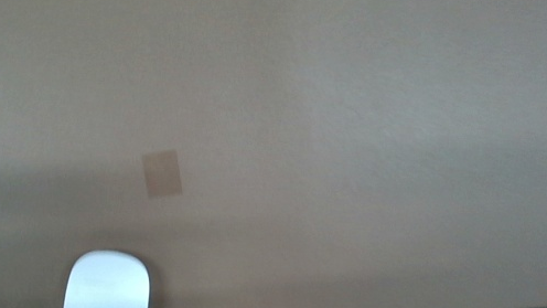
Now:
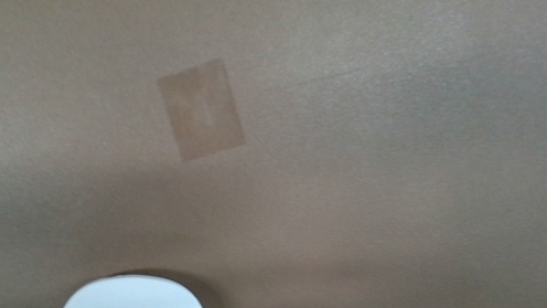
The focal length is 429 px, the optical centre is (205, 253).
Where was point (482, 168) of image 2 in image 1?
[303, 224]
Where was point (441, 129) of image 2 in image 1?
[283, 201]
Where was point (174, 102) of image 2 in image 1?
[149, 166]
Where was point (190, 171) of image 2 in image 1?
[152, 203]
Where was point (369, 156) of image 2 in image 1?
[246, 209]
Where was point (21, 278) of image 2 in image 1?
[53, 245]
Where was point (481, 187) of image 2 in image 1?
[302, 233]
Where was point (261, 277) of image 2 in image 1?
[182, 264]
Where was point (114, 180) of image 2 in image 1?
[111, 201]
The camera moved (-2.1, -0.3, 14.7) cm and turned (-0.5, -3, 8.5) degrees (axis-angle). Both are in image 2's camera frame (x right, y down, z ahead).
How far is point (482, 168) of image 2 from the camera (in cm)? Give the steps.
Match in image 1: (303, 224)
Lens distortion: small
With the camera's turn undone = (303, 224) rotated by (0.5, 3, -8.5) degrees = (321, 204)
Shift in x = 321 − 482 = -161 px
Pixels from centre = 321 − 205 = 116 px
Depth = (focal length × move right − pixels from centre × move ahead) / shift = (429 × (-2.1) − 116 × 14.7) / (-161) = (-900.9 − 1705.2) / (-161) = -2606.1 / (-161) = 16.2 cm
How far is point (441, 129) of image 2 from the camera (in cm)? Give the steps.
Match in image 1: (283, 201)
Lens distortion: small
With the camera's turn undone = (283, 201) rotated by (0.5, 3, -8.5) degrees = (298, 184)
Shift in x = 298 − 441 = -143 px
Pixels from centre = 298 − 205 = 93 px
Depth = (focal length × move right − pixels from centre × move ahead) / shift = (429 × (-2.1) − 93 × 14.7) / (-143) = (-900.9 − 1367.1) / (-143) = -2268 / (-143) = 15.9 cm
